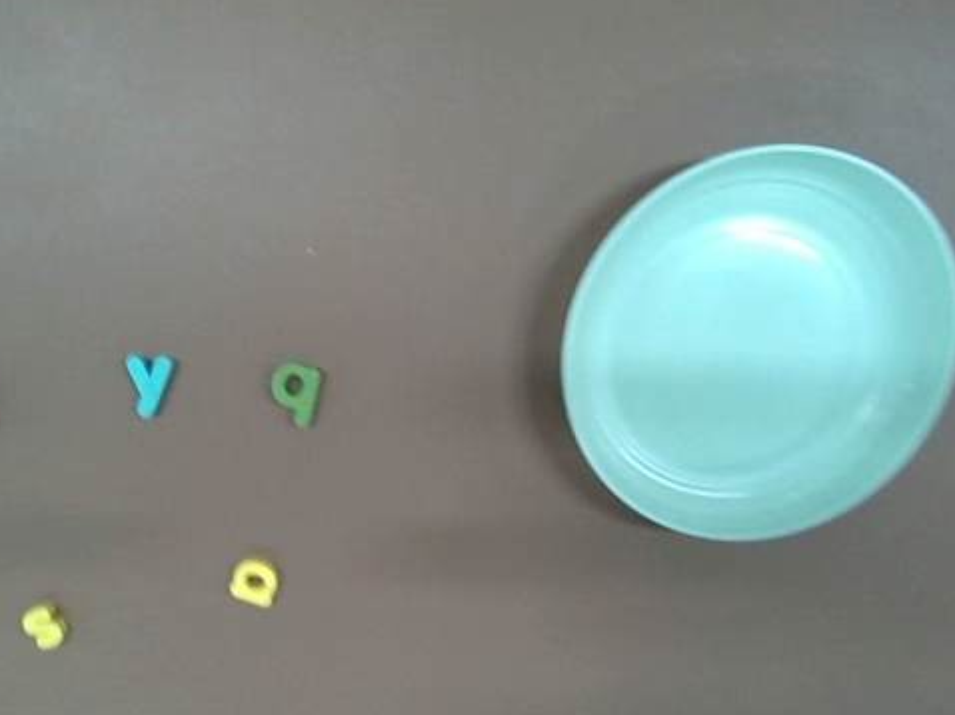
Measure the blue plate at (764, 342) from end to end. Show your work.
True span ≈ 19.8 cm
Edges: (614, 490), (912, 192)
Span in the image = √((912 - 614)² + (490 - 192)²) = 421 px
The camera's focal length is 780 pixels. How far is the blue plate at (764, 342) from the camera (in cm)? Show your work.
Depth = focal length × true span / span in the image = 780 × 19.8 / 421 = 36.7 cm
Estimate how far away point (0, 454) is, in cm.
43.2
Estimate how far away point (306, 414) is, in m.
0.418
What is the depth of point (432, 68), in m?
0.373
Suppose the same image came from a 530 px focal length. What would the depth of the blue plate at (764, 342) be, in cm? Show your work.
Depth = focal length × true span / span in the image = 530 × 19.8 / 421 = 24.9 cm
